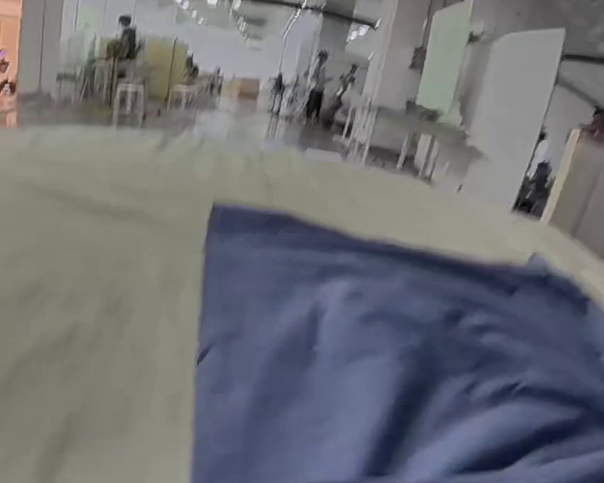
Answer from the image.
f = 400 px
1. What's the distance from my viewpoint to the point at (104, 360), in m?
0.202 m
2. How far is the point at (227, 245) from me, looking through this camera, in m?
0.383 m
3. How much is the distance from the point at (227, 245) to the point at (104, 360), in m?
0.196 m
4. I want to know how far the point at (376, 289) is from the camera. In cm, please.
37.4 cm
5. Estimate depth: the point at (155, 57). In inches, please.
236.6 in
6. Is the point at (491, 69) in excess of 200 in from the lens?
No
